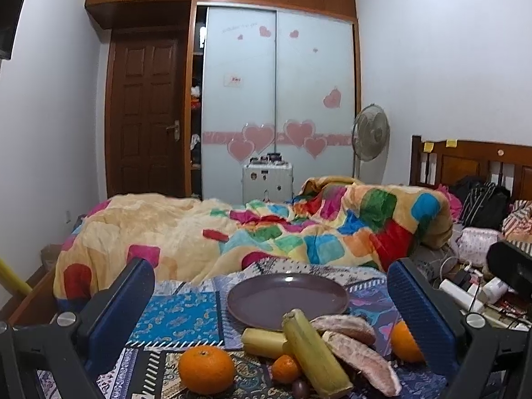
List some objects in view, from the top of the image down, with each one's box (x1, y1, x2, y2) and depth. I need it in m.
1. electric fan: [352, 104, 390, 177]; 1.968 m
2. colorful blanket: [54, 177, 453, 308]; 1.043 m
3. dark round plate: [227, 273, 349, 331]; 0.435 m
4. orange fruit: [390, 320, 424, 363]; 0.264 m
5. sugarcane piece: [241, 328, 286, 360]; 0.299 m
6. orange fruit: [178, 346, 235, 395]; 0.230 m
7. orange fruit: [271, 355, 301, 384]; 0.252 m

